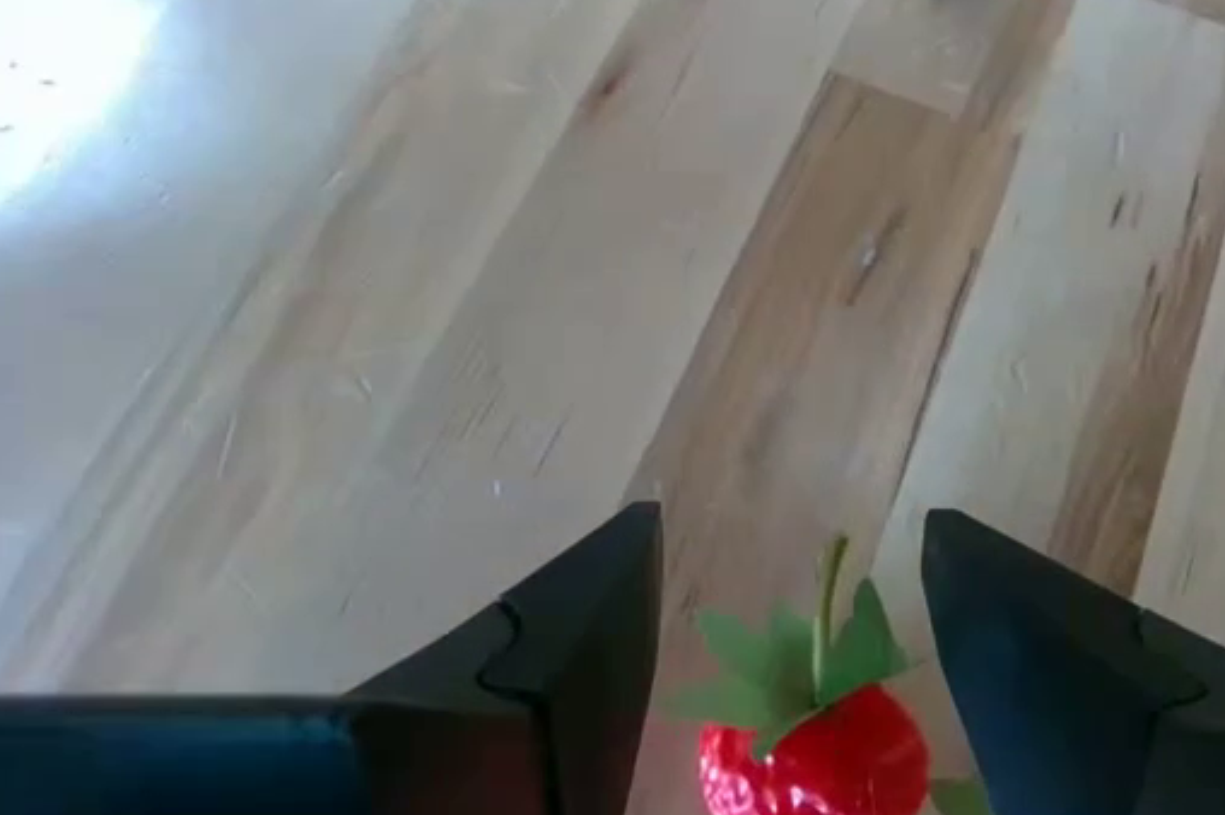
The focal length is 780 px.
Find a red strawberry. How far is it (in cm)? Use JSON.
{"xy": [833, 789], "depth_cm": 10.3}
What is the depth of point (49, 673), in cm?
12.4
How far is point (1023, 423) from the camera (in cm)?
14.4
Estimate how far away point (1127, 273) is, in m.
0.154
